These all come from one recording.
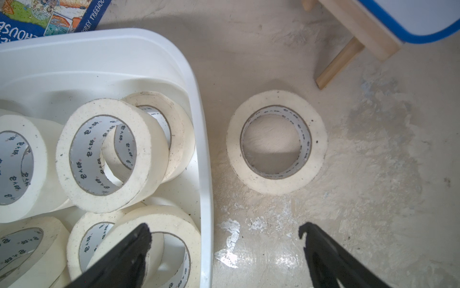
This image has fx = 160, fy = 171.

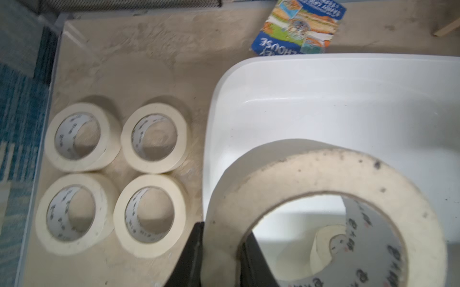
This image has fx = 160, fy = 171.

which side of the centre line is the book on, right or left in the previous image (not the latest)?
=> left
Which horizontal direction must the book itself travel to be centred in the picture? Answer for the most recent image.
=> left
